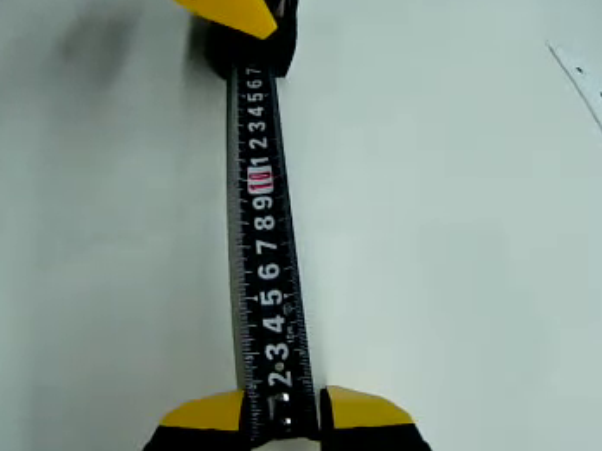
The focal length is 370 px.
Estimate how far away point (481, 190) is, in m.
0.175
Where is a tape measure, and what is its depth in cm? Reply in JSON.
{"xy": [281, 403], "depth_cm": 10.6}
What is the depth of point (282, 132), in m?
0.180
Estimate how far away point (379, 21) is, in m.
0.233
